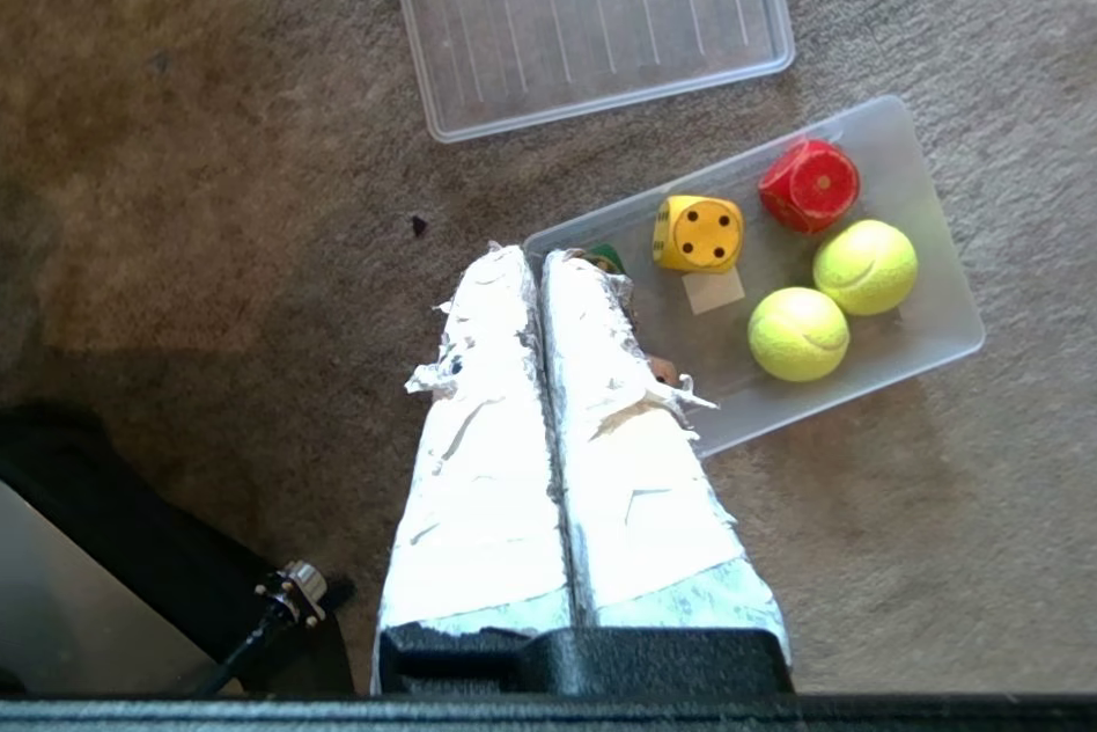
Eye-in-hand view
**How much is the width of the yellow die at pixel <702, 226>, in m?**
around 0.059 m

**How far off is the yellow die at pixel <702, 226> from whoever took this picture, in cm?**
around 51.3 cm

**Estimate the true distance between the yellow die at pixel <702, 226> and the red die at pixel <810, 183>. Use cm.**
around 8.0 cm

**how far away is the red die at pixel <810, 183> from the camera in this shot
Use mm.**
around 514 mm

